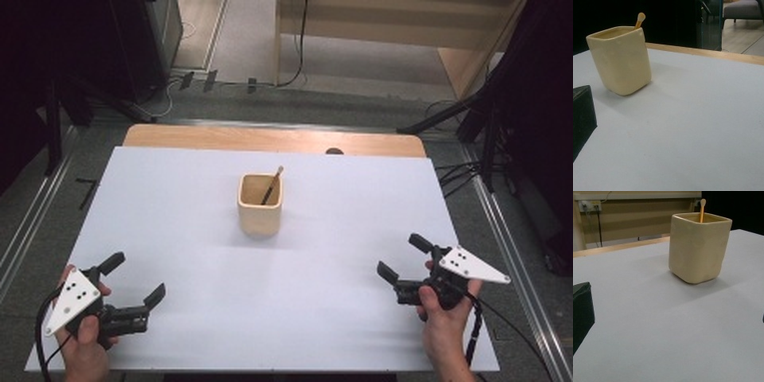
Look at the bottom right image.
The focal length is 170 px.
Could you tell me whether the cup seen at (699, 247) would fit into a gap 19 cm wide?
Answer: yes
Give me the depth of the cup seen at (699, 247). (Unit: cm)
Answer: The camera is 27.9 cm from the cup seen at (699, 247).
